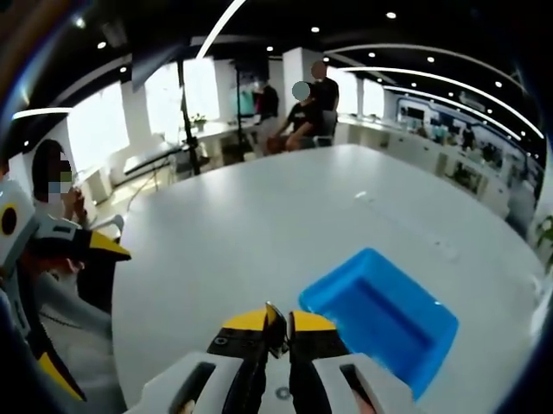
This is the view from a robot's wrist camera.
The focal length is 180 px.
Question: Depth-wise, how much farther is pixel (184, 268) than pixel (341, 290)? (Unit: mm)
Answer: 43

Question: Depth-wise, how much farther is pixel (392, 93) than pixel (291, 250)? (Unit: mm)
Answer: 3351

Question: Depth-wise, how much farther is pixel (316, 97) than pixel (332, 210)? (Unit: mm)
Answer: 1252

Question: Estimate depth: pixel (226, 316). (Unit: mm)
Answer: 204

